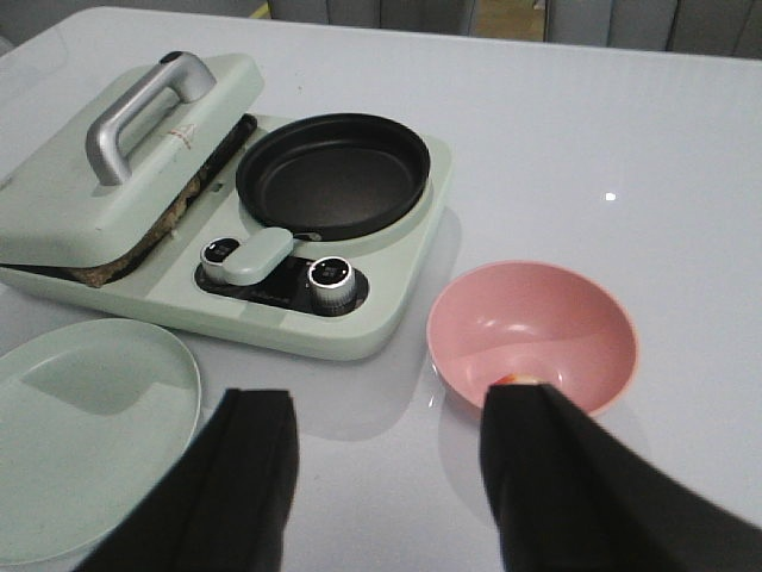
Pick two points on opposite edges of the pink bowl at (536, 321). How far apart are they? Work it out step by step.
Actual span ~ 13.2 cm
Edges: (427, 330), (636, 342)
Span in the image = sqrt((636 - 427)**2 + (342 - 330)**2) = 209 px
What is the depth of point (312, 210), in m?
0.488
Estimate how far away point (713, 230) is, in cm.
51.5
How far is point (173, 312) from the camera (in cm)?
42.5
